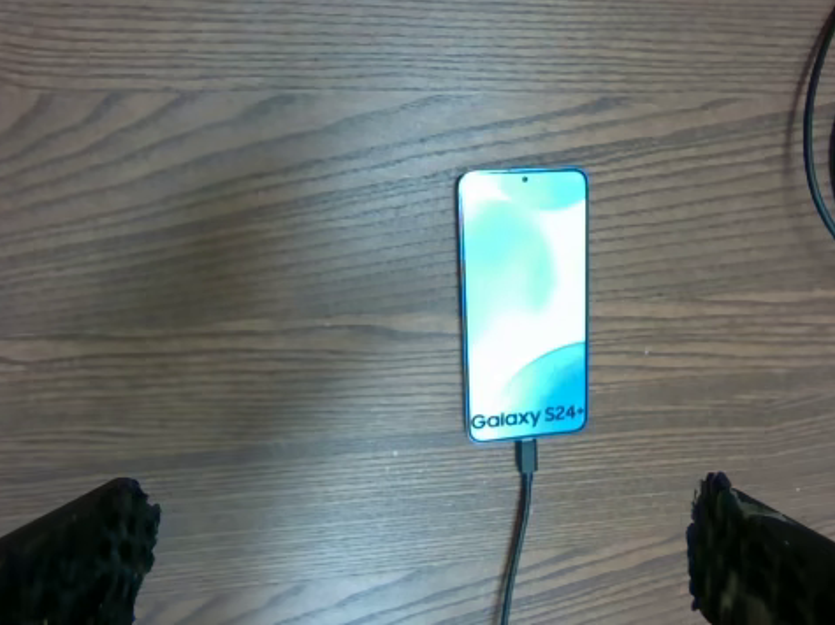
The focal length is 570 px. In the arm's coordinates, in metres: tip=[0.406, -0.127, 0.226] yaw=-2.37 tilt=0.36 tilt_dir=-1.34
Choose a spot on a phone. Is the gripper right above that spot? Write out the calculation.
Phone: pixel (522, 204)
Spot straight below the gripper: (348, 308)
Gap right in the image ≈ 0.097 m
Gap up in the image ≈ 0.058 m
Image right, in the arm's axes = (cos(yaw), sin(yaw)) = (cos(-2.37), sin(-2.37)) = (-0.717, -0.697)
Image up, in the arm's axes = (-sin(yaw), cos(yaw)) = (0.697, -0.717)
Move = gap right × image right + gap up × image up = 0.097 × (-0.717, -0.697) + 0.058 × (0.697, -0.717) = (-0.029, -0.109) m
Goal = tip + move = (0.406, -0.127) + (-0.029, -0.109) = (0.377, -0.236) m
Distance to move = √((-0.029)² + (-0.109)²) = 0.113 m
Lined up (within 0.02 m)? 0.113 ≥ 0.02, so no
